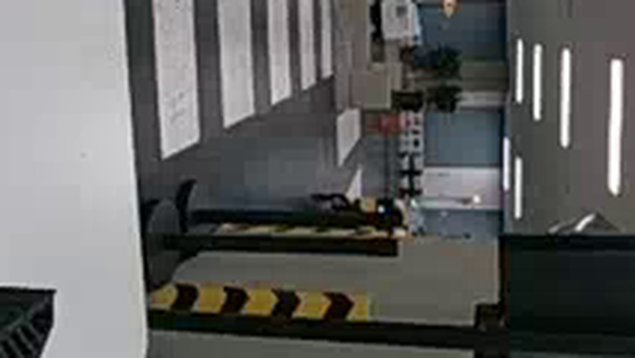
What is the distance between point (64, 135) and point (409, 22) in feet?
29.553

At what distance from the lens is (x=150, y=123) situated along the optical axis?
235.8cm

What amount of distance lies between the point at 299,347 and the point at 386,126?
964.7 cm

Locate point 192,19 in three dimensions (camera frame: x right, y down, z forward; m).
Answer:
(-0.539, -0.689, 2.715)

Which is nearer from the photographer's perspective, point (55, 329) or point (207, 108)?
point (55, 329)

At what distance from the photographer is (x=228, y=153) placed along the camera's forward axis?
3.240m

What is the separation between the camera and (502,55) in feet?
39.028

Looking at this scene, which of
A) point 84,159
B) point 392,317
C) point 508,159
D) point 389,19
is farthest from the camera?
point 508,159

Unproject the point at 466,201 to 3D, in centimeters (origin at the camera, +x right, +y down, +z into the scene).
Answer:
(279.8, 38.5, 1244.4)

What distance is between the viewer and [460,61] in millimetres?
12085

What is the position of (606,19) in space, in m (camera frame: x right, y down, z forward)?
(2.845, -1.583, 6.333)

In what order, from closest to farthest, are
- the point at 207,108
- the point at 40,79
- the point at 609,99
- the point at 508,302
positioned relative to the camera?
the point at 40,79, the point at 508,302, the point at 207,108, the point at 609,99

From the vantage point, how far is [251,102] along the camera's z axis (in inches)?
143.48

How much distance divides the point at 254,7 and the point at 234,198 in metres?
1.115

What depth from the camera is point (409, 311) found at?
233.9cm

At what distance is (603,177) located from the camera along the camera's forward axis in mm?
6537

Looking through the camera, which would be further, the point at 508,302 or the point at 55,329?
the point at 508,302

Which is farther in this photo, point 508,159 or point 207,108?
point 508,159

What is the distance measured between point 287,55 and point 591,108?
4102 millimetres

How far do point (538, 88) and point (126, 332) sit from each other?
10617mm

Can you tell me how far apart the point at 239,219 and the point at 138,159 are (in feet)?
2.038

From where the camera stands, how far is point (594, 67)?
6.824m

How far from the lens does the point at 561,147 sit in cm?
854.5
